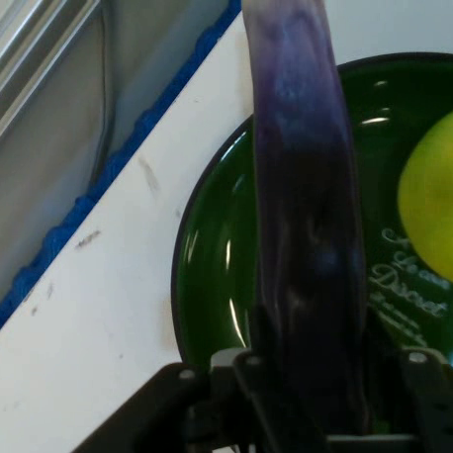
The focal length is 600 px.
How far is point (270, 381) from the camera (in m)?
0.123
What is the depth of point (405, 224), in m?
0.271
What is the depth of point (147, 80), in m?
0.641
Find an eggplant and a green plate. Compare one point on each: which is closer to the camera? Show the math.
Eggplant: at (313, 267), depth ≈ 16.4 cm
Green plate: at (398, 94), depth ≈ 31.0 cm
Compare the depths: 16.4 < 31.0
Closer to the camera: eggplant
